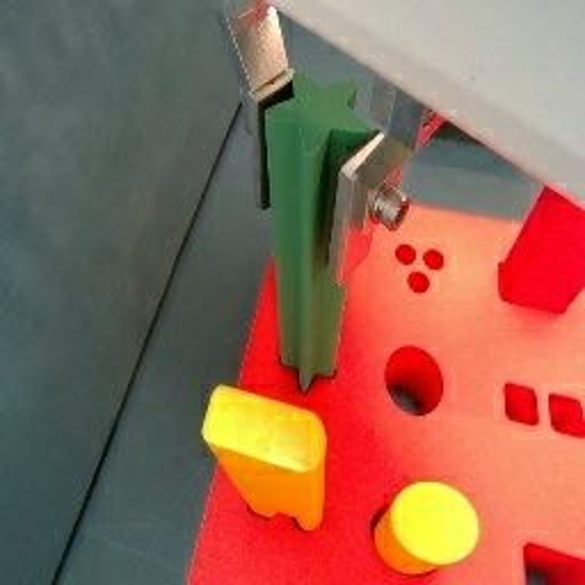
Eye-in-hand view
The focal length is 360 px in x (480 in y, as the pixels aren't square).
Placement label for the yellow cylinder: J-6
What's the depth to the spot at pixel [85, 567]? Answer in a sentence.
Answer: I'd say 0.239 m.
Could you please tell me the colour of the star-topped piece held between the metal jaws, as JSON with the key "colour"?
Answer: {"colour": "green"}
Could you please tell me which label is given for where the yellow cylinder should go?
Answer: The yellow cylinder should go to J-6.
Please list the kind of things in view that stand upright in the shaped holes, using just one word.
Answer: Pegs
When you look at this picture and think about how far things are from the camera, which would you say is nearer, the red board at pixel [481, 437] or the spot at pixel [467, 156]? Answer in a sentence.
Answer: The red board at pixel [481, 437] is closest.
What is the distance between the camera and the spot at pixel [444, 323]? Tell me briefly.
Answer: Roughly 0.239 m.
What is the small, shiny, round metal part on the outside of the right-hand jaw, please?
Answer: A bolt head
